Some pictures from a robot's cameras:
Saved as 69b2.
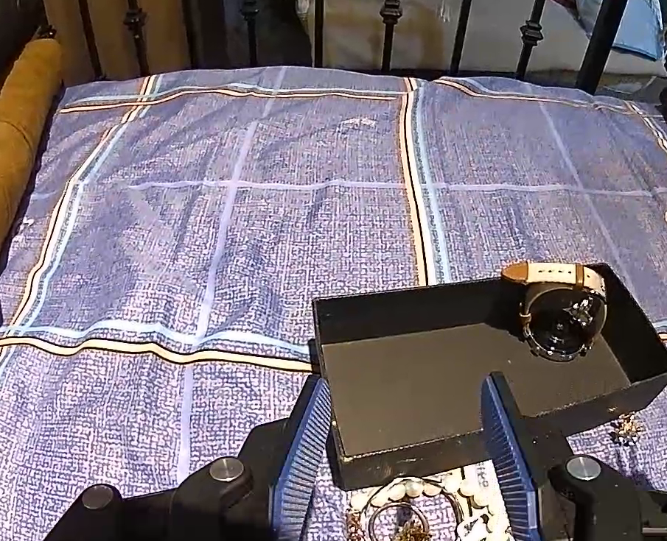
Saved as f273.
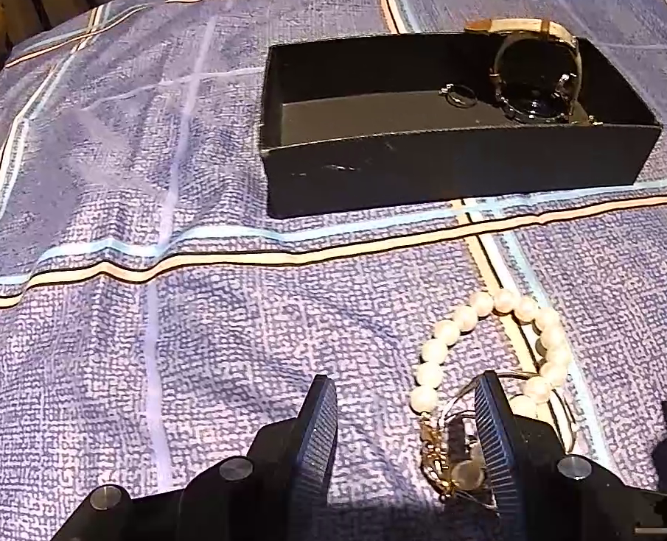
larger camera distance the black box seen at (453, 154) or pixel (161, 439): black box seen at (453, 154)
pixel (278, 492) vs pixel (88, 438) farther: pixel (88, 438)
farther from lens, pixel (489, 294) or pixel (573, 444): pixel (489, 294)
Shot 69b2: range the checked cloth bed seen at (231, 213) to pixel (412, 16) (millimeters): 954
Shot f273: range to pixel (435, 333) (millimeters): 169
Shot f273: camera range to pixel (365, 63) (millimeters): 245
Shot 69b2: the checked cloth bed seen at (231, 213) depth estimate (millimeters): 347
